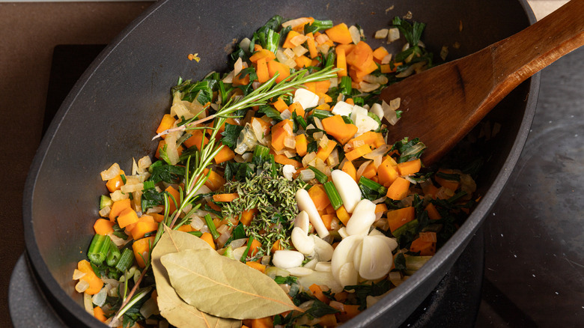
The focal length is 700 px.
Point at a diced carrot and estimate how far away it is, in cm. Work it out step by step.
Position in the image: (90, 277)
Edges: (81, 260), (97, 292)
Apparent span = sqrt((97 - 81)^2 + (292 - 260)^2) = 36 px
Actual span: about 1.9 cm
Distance from the camera = focal length * actual span / apparent span = 700 * 1.9 / 36 = 36.9 cm
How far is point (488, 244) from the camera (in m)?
0.416
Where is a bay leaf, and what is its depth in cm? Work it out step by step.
Position in the image: (224, 285)
Edges: (162, 261), (299, 309)
Apparent span = sqrt((299 - 162)^2 + (309 - 261)^2) = 145 px
Actual span: about 7.2 cm
Distance from the camera = focal length * actual span / apparent span = 700 * 7.2 / 145 = 34.8 cm
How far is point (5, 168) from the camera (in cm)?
48.2
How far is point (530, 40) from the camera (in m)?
0.370
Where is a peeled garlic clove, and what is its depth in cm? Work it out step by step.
Position in the image: (311, 212)
Edges: (299, 189), (325, 236)
Apparent span = sqrt((325 - 299)^2 + (236 - 189)^2) = 54 px
Actual span: about 2.9 cm
Distance from the camera = focal length * actual span / apparent span = 700 * 2.9 / 54 = 37.6 cm
